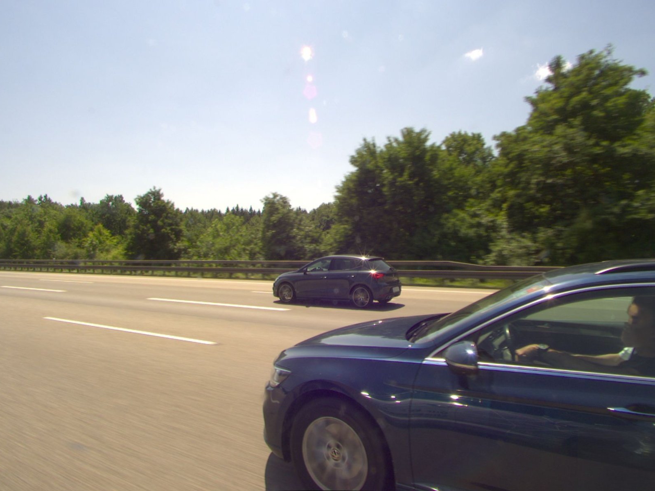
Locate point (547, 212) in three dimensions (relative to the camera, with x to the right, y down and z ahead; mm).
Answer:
(15293, -2198, 28211)

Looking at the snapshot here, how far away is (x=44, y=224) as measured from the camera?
57.5m

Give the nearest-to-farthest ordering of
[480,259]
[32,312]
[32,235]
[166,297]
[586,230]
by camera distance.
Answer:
[32,312] → [166,297] → [586,230] → [480,259] → [32,235]

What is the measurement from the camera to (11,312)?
34.3 feet

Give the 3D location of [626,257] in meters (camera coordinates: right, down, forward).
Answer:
(14.06, 0.54, 19.06)

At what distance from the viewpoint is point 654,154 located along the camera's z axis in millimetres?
18614

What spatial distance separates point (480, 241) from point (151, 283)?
17.9 metres

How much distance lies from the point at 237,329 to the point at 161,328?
1.55 metres

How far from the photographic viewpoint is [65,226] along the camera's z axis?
5385 centimetres

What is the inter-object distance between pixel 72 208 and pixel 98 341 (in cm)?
5844

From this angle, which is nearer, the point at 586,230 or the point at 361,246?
the point at 586,230

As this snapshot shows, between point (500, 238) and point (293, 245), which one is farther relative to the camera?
point (293, 245)

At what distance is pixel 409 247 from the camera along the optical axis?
981 inches

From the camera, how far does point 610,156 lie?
20.7 metres

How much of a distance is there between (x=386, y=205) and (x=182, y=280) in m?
13.3

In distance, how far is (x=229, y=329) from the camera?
26.4 feet

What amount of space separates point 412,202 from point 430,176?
2853 mm

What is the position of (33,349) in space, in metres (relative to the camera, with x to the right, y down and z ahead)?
(-4.71, 1.60, 6.36)

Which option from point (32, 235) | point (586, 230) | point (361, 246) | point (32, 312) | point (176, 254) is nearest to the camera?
point (32, 312)

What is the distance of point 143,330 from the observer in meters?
7.97

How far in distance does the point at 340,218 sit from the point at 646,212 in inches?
761

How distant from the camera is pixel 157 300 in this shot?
13.2 meters

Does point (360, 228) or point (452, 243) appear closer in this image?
point (452, 243)
